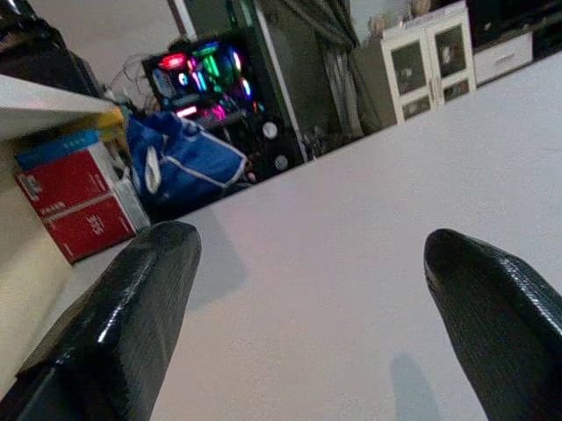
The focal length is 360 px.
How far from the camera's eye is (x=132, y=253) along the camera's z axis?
7.6 cm

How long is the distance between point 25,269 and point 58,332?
24.10 inches

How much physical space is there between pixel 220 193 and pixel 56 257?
35.4 centimetres

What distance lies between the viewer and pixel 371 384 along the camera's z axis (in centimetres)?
23.3

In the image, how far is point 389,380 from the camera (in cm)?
23.1

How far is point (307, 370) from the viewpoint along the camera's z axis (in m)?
0.261

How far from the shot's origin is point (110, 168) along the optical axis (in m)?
0.754

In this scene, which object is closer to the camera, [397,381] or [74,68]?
[397,381]

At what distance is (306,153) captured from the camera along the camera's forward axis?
1087 millimetres

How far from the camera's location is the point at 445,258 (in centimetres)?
9.0

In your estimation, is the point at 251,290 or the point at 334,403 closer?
the point at 334,403

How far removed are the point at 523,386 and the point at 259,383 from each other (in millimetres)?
231

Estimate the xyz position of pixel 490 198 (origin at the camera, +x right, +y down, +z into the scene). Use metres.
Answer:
(0.231, -0.012, 0.401)

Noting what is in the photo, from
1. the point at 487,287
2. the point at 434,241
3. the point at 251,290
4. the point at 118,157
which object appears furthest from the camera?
the point at 118,157

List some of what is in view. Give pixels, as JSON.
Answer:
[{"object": "lit computer case", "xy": [207, 74]}]

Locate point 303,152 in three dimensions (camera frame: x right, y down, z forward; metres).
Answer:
(0.059, -0.173, 1.090)

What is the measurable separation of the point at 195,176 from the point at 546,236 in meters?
0.670

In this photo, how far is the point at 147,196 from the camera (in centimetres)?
77.4
